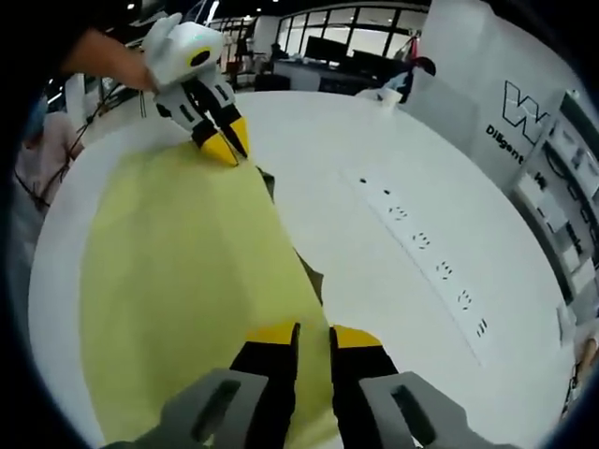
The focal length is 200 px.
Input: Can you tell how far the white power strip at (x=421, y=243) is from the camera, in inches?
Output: approximately 7.5 inches
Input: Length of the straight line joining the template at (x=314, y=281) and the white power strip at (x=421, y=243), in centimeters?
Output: approximately 12.8 centimeters
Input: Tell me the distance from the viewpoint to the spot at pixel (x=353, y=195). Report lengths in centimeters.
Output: approximately 21.6 centimeters
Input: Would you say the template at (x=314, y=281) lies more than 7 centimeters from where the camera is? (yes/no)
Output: yes
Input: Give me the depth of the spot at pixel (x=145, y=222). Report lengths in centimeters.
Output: approximately 13.9 centimeters
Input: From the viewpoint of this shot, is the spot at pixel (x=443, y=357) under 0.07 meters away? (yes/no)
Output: no
